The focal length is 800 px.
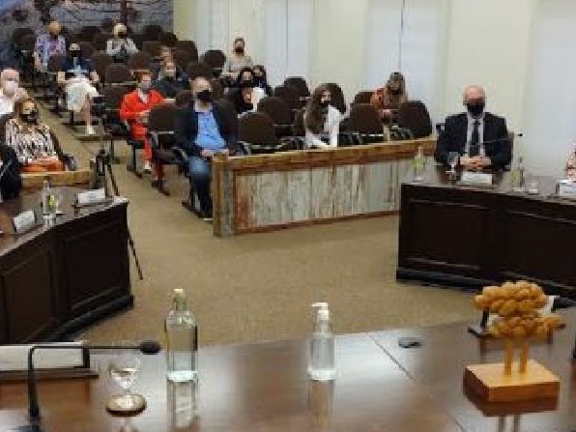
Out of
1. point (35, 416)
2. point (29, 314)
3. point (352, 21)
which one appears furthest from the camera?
point (352, 21)

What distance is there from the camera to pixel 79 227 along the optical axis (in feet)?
15.4

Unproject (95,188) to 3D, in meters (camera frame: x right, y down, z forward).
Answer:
(-1.23, -0.17, 5.09)

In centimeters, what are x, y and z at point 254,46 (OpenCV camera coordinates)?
(-53, -262, 1275)

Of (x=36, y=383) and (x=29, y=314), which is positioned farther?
(x=29, y=314)

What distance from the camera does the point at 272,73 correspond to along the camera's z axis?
12263 mm

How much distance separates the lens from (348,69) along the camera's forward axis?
10150 mm

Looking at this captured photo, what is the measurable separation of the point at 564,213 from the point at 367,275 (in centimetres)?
143

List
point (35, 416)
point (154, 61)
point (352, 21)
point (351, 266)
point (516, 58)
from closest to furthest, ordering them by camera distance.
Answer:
point (35, 416) < point (351, 266) < point (516, 58) < point (352, 21) < point (154, 61)

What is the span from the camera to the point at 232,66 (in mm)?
11883

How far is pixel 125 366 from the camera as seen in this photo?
225 cm

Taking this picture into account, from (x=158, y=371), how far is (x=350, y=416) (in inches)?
23.8

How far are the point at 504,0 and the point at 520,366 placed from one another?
5.87 m

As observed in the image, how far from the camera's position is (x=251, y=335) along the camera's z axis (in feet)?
15.4

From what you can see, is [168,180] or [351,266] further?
[168,180]

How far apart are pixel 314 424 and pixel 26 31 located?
14320 mm

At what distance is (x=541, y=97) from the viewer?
722 cm

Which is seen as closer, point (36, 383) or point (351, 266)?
point (36, 383)

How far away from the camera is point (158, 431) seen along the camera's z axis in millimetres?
1984

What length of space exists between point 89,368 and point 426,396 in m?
0.97

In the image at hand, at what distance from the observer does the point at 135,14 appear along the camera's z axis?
15.7 metres

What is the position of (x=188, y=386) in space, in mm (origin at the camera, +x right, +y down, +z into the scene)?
(-281, 482, 2235)

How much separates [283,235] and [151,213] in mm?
1437
